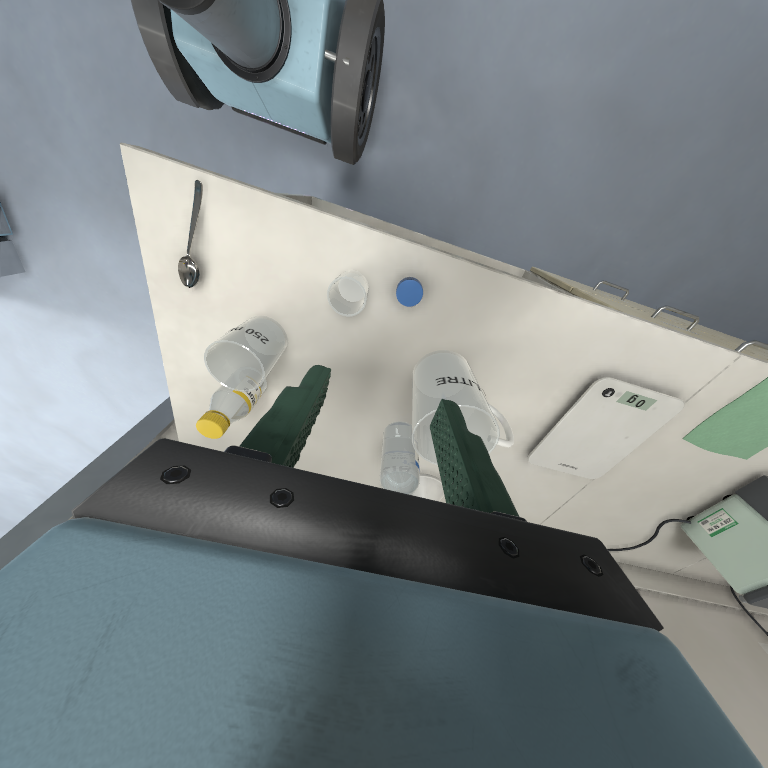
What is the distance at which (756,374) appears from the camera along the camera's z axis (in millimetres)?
435

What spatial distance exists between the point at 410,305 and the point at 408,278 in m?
0.04

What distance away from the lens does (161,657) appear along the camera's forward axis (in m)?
0.03

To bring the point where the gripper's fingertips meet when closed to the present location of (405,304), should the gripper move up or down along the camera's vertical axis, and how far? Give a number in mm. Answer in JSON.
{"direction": "up", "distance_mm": 122}

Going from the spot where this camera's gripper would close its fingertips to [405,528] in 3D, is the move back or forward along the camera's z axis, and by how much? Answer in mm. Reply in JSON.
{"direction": "back", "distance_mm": 95}

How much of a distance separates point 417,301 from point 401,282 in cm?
3.5

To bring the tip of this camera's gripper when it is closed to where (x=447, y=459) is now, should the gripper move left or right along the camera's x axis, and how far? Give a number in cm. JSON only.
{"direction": "right", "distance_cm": 2.9}

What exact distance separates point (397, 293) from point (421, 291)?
33 millimetres

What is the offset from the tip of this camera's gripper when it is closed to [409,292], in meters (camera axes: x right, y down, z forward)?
(0.036, -0.136, 0.226)

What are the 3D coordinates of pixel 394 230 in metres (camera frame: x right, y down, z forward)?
(0.040, -0.586, 1.036)

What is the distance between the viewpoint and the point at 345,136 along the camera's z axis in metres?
0.75

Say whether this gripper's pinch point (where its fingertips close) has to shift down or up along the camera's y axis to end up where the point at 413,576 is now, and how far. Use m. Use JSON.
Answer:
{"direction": "down", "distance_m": 0.027}

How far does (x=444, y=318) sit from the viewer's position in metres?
0.41

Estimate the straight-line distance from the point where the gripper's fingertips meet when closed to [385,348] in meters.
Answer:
0.30

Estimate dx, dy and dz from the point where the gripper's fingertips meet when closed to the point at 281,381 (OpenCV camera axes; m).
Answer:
(-0.186, -0.013, 0.343)

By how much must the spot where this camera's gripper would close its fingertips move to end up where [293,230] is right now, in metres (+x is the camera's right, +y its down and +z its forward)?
(-0.119, -0.210, 0.205)

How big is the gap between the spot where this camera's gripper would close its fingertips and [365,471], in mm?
512

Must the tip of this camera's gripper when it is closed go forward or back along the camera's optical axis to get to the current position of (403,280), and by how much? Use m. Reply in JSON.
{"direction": "forward", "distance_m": 0.222}

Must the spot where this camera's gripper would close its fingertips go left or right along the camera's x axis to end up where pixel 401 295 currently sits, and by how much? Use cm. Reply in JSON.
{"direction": "right", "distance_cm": 2.5}

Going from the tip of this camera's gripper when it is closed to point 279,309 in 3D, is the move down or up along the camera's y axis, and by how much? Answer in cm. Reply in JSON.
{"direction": "up", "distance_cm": 12.3}
